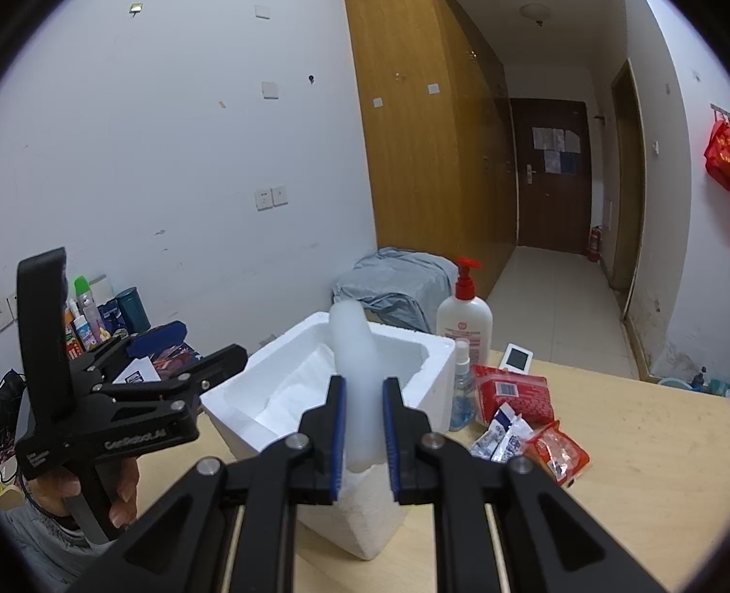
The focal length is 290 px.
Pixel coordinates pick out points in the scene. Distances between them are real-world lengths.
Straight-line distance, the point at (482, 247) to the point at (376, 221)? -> Going straight from the point at (482, 247) to the point at (376, 221) covers 80.0 centimeters.
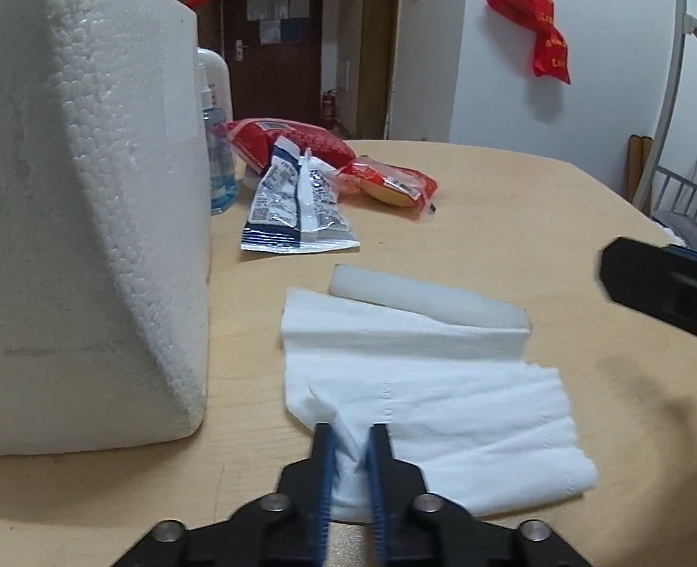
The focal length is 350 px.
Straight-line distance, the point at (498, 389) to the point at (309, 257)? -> Going straight from the point at (498, 389) to the point at (309, 257) covers 13.8 centimeters.
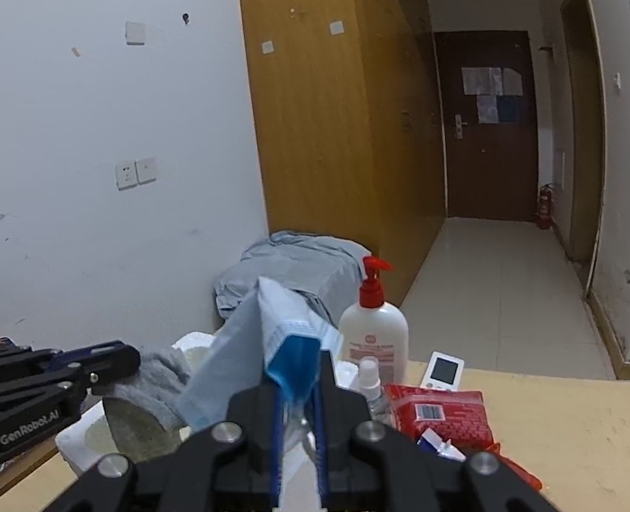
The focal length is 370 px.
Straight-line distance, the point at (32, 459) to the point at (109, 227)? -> Going straight from the point at (32, 459) to the point at (109, 227) covers 87.8 centimeters.
